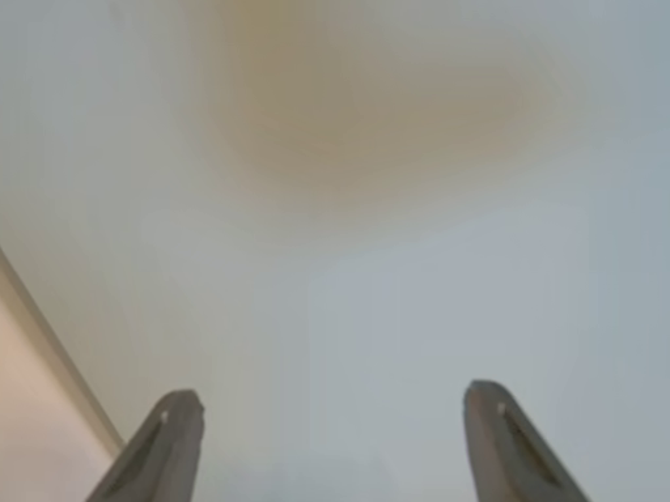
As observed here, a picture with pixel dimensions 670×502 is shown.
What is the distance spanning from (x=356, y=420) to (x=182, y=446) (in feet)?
0.738

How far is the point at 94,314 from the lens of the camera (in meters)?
0.256

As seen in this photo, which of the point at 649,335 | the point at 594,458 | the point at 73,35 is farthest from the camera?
the point at 594,458

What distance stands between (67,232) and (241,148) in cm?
7.2

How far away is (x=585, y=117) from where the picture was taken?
8.95 inches

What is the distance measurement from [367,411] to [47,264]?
156 millimetres

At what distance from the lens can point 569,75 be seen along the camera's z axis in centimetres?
21.9

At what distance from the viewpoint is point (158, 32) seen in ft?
0.652

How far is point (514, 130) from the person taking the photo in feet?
0.747

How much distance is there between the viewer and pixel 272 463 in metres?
0.320

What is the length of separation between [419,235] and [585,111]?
0.072 meters

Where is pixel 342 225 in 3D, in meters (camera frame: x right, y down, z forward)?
(0.003, -0.009, 0.243)

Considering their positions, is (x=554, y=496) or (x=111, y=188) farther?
(x=111, y=188)

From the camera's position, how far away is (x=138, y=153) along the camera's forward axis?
0.220 metres

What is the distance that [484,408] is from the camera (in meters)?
0.100

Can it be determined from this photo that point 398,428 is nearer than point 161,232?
No

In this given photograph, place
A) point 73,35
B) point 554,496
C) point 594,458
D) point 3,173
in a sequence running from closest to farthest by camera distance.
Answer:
point 554,496 → point 73,35 → point 3,173 → point 594,458

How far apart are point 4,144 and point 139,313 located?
8.0 centimetres

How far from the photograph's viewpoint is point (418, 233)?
248 millimetres

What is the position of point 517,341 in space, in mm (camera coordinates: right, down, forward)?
(82, 41, 287)

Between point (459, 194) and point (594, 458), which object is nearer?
point (459, 194)

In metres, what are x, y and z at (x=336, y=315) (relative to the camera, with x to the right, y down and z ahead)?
(0.001, 0.027, 0.268)

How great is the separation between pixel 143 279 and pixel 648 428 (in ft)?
0.878
